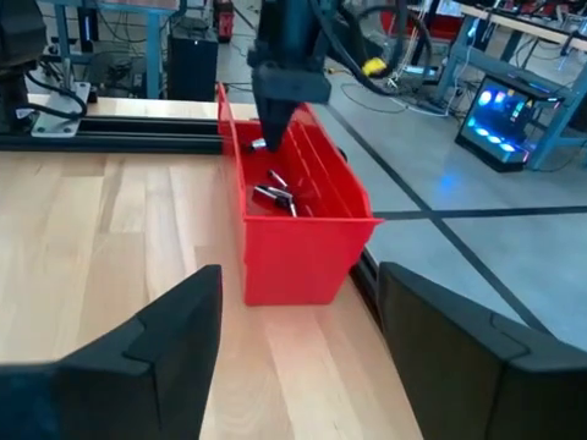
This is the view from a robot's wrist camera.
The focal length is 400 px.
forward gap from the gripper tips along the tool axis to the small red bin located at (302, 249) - 7.0 inches.
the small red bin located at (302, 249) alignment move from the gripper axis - 0.7 inches right / 2.8 inches down.
